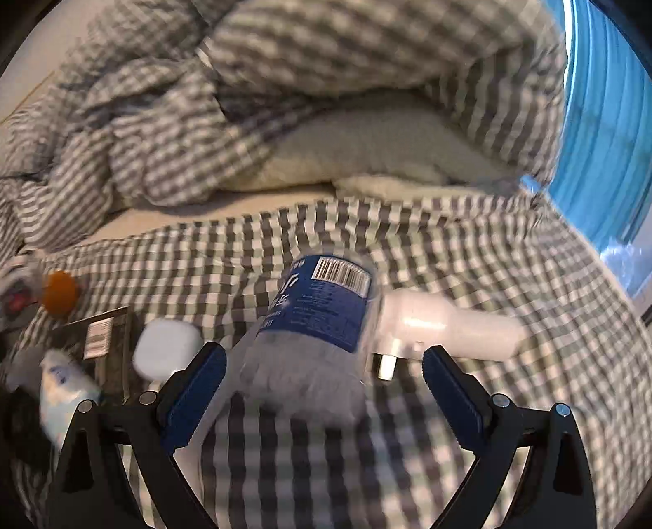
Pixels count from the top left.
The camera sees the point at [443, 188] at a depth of 234 mm.
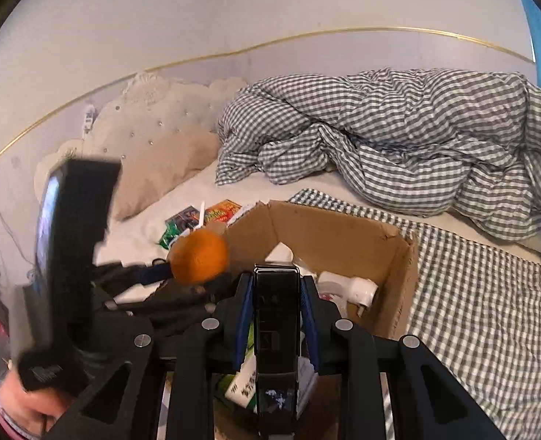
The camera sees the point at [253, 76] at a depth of 1453 mm.
